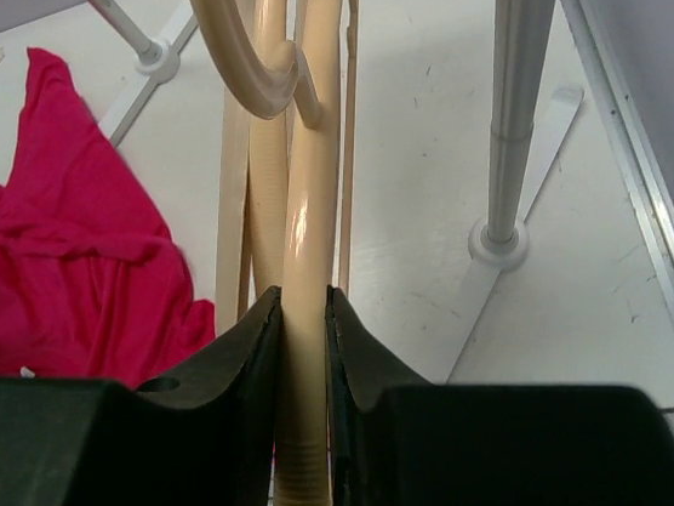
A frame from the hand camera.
From the lens, pixel (188, 346) is about 54.7 centimeters away.
In this image, the depth of pixel (210, 188) is roughly 60.6 centimeters.
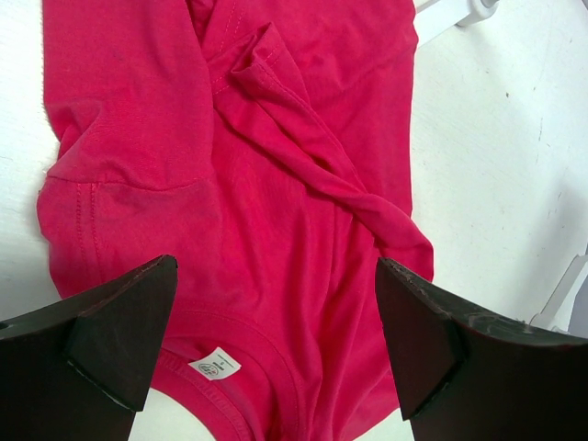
From the lens, pixel (96, 322) is about 8.9 centimeters away.
In this image, the depth of pixel (425, 179) is roughly 40.4 centimeters.
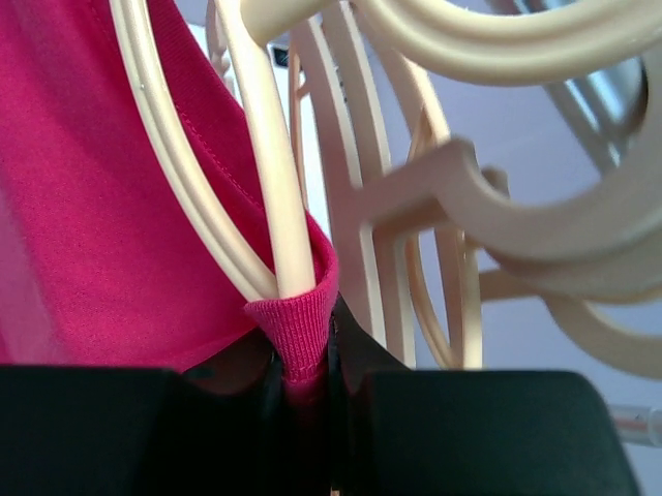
From the lens, pixel (512, 431) is about 3.1 centimeters away.
In this image, the depth of pixel (91, 148) is roughly 15.5 centimeters.
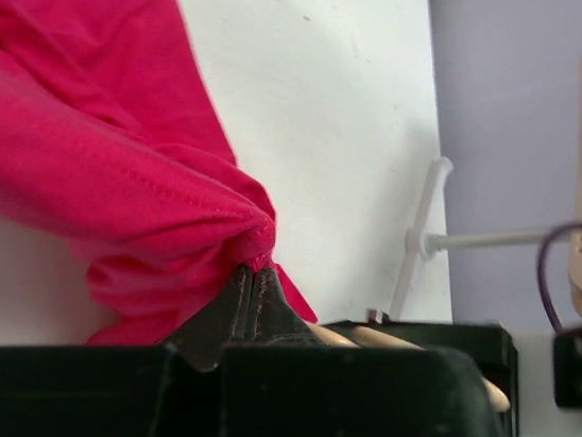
From the lens, pixel (494, 272) is about 81.1 centimeters away.
In this image, the depth of pixel (521, 204) is roughly 78.1 centimeters.
